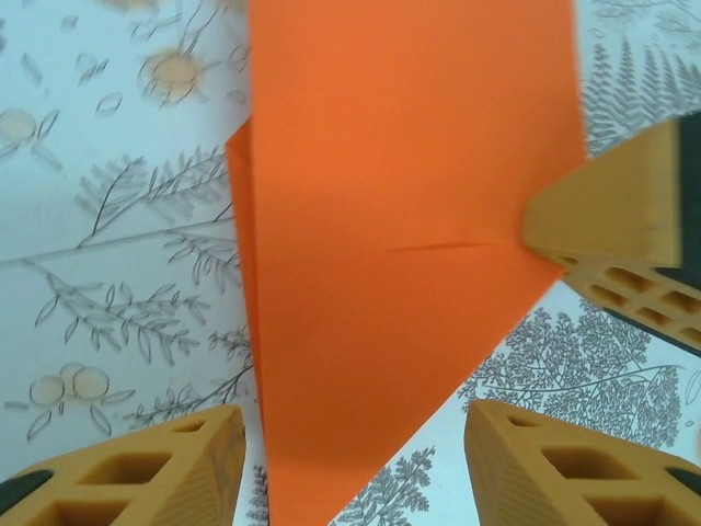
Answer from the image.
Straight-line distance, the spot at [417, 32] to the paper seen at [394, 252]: 6.6 centimeters.
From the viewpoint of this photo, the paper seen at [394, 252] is 12.5 centimeters away.
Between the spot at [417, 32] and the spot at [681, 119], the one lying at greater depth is the spot at [417, 32].
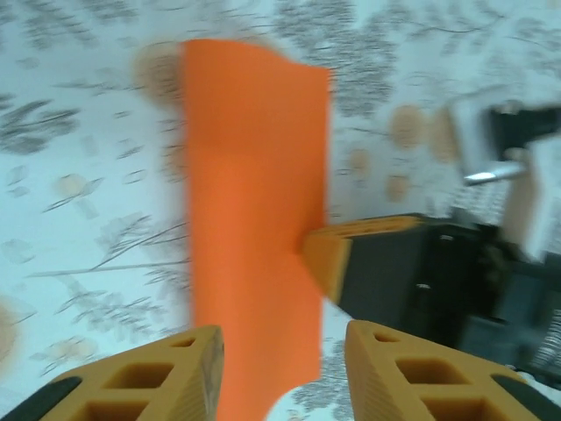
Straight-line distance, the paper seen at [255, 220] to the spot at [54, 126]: 10.0 centimeters.
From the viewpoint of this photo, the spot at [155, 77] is 15.2 centimeters away.
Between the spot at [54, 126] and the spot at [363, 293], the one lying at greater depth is the spot at [363, 293].
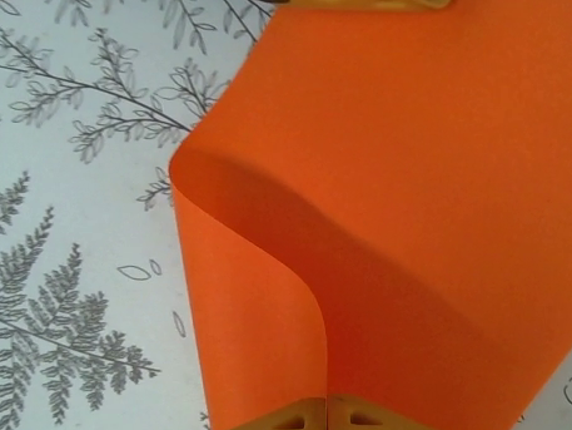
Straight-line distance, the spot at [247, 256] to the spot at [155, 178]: 4.1 centimeters.
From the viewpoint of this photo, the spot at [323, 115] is 11.3 centimeters away.
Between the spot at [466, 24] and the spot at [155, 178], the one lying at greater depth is the spot at [155, 178].
